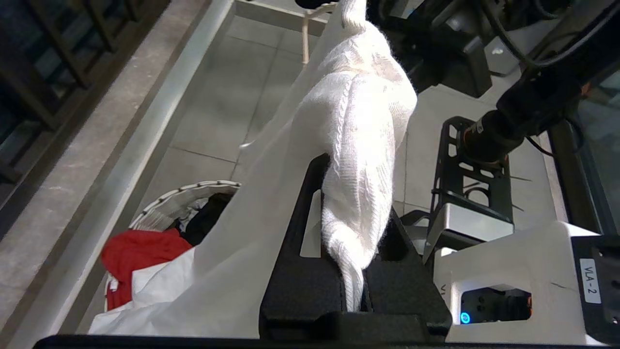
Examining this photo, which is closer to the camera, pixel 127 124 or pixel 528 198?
pixel 127 124

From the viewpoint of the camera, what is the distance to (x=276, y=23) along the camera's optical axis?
1.412 metres

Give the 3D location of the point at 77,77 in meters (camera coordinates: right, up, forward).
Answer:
(-0.523, 0.224, 0.702)

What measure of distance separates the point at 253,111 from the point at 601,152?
1.357m

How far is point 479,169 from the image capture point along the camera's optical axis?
623 mm

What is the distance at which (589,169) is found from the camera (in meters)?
1.184

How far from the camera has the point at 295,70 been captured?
132.7 cm

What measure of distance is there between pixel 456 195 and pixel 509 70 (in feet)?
3.996

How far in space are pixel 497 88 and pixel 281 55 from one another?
1022 millimetres

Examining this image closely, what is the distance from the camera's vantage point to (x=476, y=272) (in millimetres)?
429

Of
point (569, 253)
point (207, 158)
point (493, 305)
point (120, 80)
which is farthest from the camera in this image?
point (207, 158)

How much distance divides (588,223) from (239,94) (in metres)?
1.352

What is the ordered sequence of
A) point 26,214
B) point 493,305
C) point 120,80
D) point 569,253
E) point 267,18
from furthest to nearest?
point 267,18
point 120,80
point 26,214
point 493,305
point 569,253

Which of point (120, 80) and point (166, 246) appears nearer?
point (166, 246)

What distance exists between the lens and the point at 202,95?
118.2 cm

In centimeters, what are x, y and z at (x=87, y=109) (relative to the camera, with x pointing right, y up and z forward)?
(-52.7, 16.2, 74.0)

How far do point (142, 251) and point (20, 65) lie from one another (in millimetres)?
421

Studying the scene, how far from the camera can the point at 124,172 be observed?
85.5cm

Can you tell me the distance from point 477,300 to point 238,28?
135.9cm

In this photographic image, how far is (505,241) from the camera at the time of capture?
388mm

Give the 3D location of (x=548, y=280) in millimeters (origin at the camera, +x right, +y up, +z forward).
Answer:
(241, -104, 318)

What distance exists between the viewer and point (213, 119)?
114.3 centimetres
